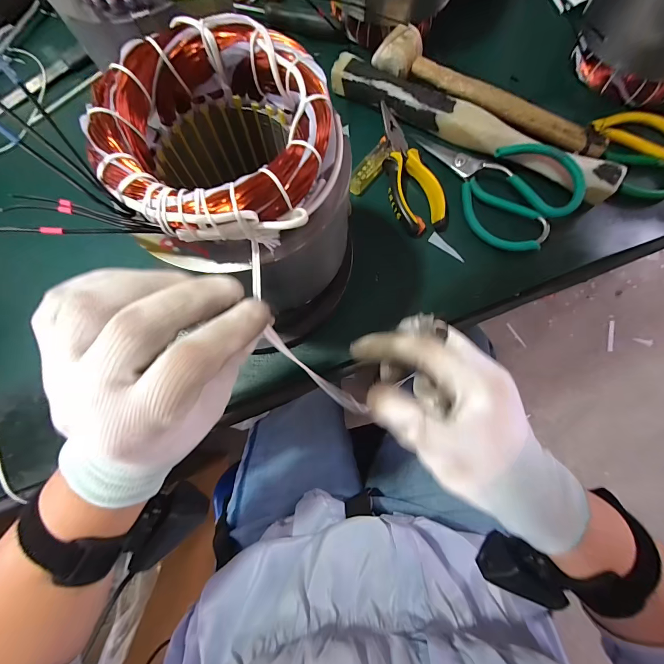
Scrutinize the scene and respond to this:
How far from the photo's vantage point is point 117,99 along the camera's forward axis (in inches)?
6.79

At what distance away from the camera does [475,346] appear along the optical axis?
20.7 cm

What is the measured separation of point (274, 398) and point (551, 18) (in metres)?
0.564

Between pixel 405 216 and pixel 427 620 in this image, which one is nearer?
pixel 427 620

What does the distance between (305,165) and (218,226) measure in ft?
0.179

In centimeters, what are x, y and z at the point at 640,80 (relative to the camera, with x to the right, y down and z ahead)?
(33.8, -27.5, 34.9)

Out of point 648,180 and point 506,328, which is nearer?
point 648,180

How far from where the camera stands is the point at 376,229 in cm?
33.5

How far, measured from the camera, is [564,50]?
397 mm

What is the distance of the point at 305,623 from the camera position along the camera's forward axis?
0.829 ft

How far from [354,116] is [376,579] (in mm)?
479

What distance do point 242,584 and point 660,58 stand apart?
2.261ft

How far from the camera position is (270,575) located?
12.70 inches

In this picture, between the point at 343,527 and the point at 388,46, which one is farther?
the point at 388,46

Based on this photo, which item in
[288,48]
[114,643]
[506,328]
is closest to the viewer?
[288,48]

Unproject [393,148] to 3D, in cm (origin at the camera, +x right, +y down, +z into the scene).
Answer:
(6.7, -19.9, 34.6)

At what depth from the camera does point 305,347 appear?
31.1 centimetres

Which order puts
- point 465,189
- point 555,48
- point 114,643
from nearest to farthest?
1. point 465,189
2. point 555,48
3. point 114,643

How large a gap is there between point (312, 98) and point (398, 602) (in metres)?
0.364

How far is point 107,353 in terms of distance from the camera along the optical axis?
12.7 centimetres

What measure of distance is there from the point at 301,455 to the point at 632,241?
46.6cm

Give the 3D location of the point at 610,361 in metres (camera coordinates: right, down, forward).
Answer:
(0.993, 0.106, 1.137)

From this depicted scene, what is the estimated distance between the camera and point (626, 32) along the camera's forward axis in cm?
33.5
